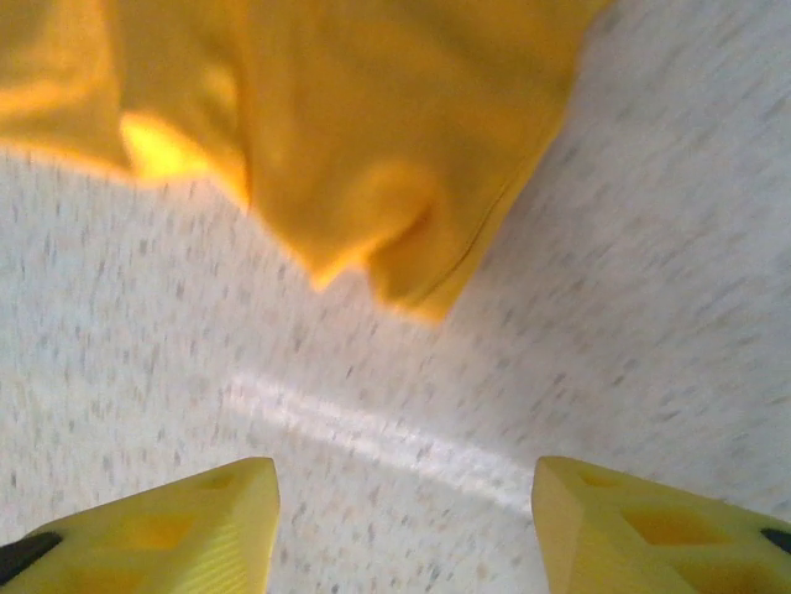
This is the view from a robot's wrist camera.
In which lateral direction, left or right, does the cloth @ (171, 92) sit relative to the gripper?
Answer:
left
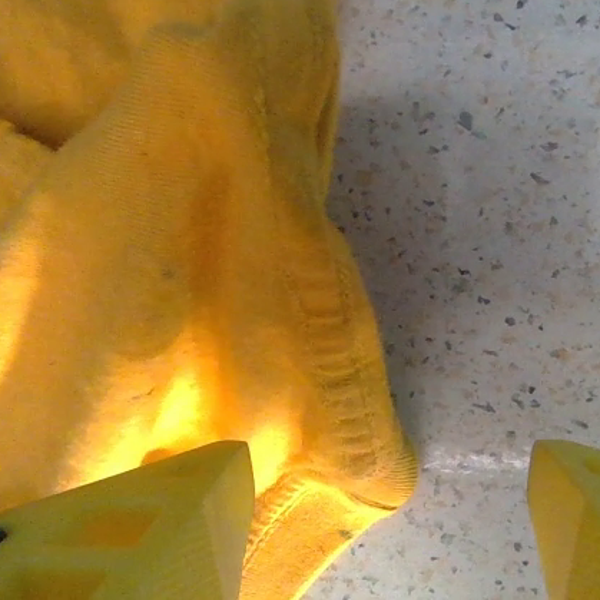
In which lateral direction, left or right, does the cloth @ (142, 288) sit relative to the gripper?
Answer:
left
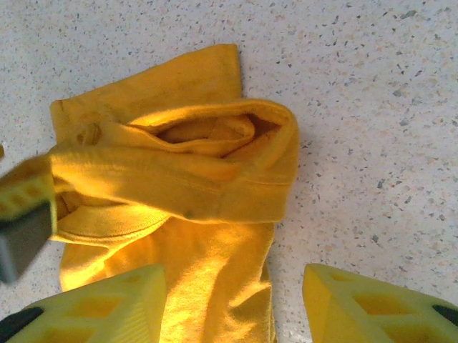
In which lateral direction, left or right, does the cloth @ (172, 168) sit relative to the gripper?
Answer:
left
